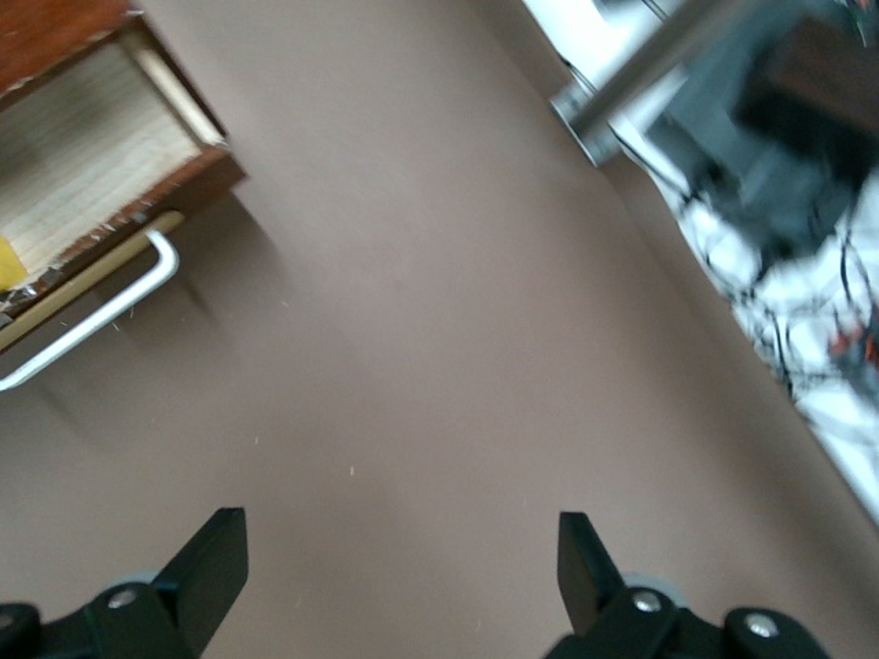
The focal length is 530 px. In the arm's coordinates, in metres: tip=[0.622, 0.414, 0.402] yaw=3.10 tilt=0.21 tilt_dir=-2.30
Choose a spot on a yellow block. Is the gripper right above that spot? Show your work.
Yellow block: pixel (14, 271)
Where the gripper would land: (380, 404)
Error right in the picture ≈ -0.274 m
Error up in the picture ≈ 0.119 m
Picture right, in the arm's axes = (cos(yaw), sin(yaw)) = (cos(3.10), sin(3.10)) = (-0.999, 0.042)
Picture up, in the arm's axes = (-sin(yaw), cos(yaw)) = (-0.042, -0.999)
Move = error right × picture right + error up × picture up = -0.274 × (-0.999, 0.042) + 0.119 × (-0.042, -0.999) = (0.269, -0.130) m
Target = tip + move = (0.622, 0.414) + (0.269, -0.130) = (0.891, 0.284) m
Distance to move = √(0.269² + (-0.130)²) = 0.299 m
Lined up (within 0.02 m)? 0.299 ≥ 0.02, so no
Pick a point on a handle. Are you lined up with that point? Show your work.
Handle: pixel (162, 271)
Where the gripper would land: (380, 404)
Error right in the picture ≈ -0.163 m
Error up in the picture ≈ 0.116 m
Picture right, in the arm's axes = (cos(yaw), sin(yaw)) = (cos(3.10), sin(3.10)) = (-0.999, 0.042)
Picture up, in the arm's axes = (-sin(yaw), cos(yaw)) = (-0.042, -0.999)
Move = error right × picture right + error up × picture up = -0.163 × (-0.999, 0.042) + 0.116 × (-0.042, -0.999) = (0.158, -0.123) m
Target = tip + move = (0.622, 0.414) + (0.158, -0.123) = (0.780, 0.291) m
Distance to move = √(0.158² + (-0.123)²) = 0.200 m
Lined up (within 0.02 m)? 0.200 ≥ 0.02, so no
